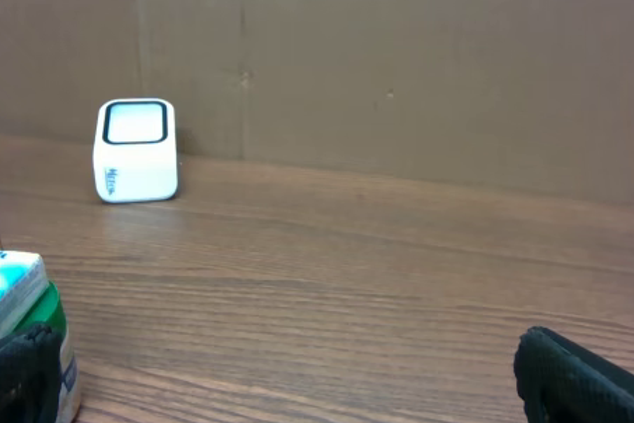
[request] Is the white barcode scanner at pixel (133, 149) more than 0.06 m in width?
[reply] yes
